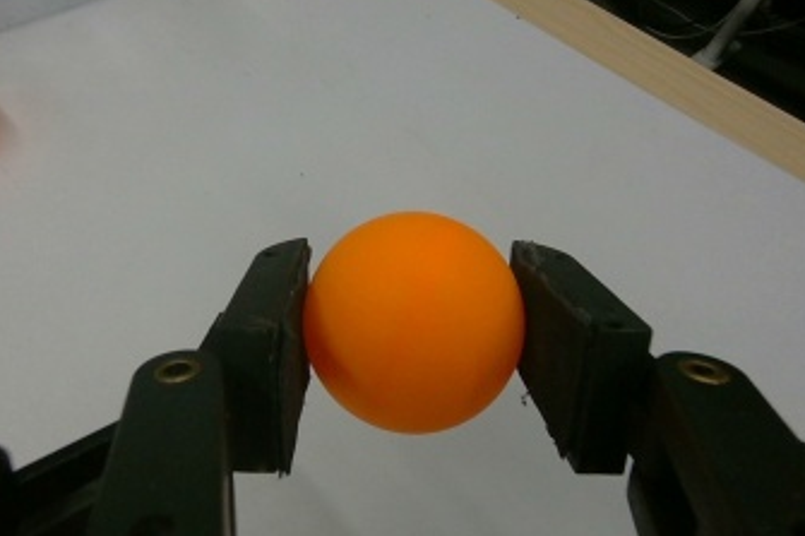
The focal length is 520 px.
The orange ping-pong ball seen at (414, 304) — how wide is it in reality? around 3.7 cm
